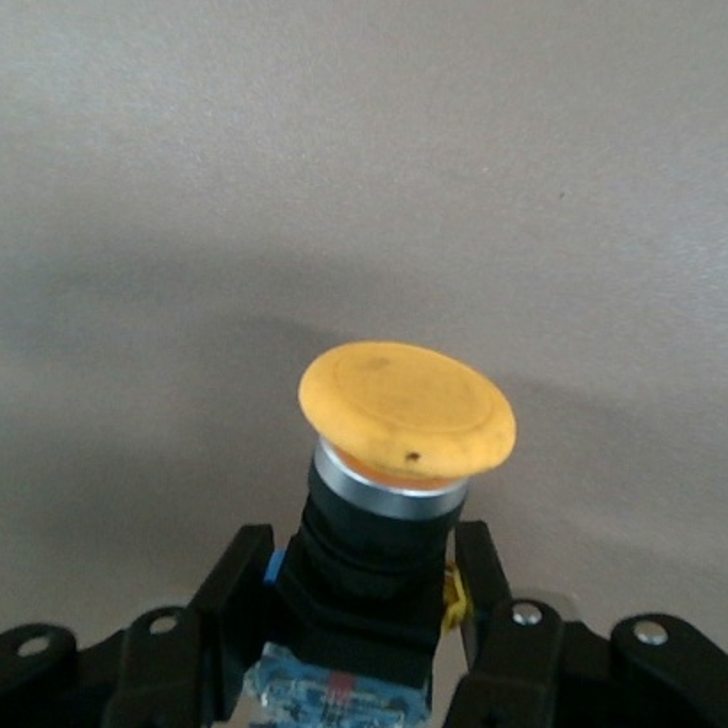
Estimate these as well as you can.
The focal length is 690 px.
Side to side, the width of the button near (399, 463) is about 4.0 cm.
